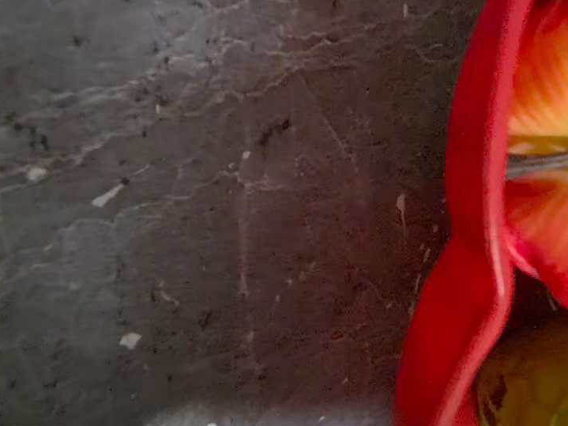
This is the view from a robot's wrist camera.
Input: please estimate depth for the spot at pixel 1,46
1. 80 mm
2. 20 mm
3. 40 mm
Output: 1. 80 mm
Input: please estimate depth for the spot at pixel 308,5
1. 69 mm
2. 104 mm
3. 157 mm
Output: 2. 104 mm
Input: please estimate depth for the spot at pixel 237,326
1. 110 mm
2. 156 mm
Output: 1. 110 mm
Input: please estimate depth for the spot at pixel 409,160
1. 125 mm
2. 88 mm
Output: 1. 125 mm
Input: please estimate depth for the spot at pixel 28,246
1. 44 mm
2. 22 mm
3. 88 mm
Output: 3. 88 mm
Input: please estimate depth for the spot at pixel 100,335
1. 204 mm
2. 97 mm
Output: 2. 97 mm
